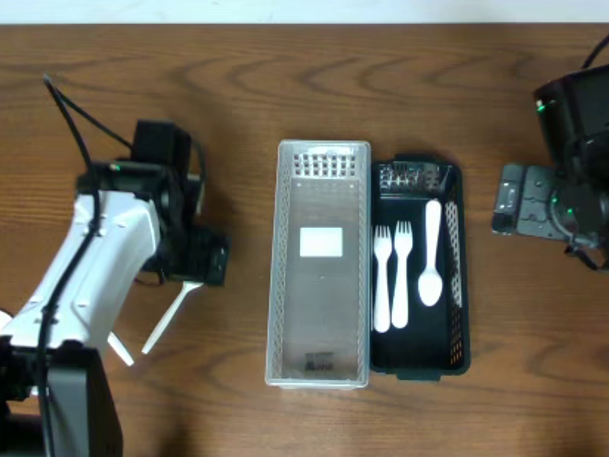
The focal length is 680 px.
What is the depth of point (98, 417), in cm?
45.5
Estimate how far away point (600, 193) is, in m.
0.446
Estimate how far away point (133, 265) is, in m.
0.569
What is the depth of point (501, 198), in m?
0.647
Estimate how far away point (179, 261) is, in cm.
76.2
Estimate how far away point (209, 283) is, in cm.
79.0
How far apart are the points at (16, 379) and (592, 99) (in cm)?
45.9
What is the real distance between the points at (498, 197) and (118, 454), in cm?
40.7
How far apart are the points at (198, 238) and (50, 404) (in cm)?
36.8
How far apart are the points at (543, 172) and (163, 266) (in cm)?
41.6
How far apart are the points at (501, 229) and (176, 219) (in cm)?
31.4
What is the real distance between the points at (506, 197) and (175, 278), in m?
0.381
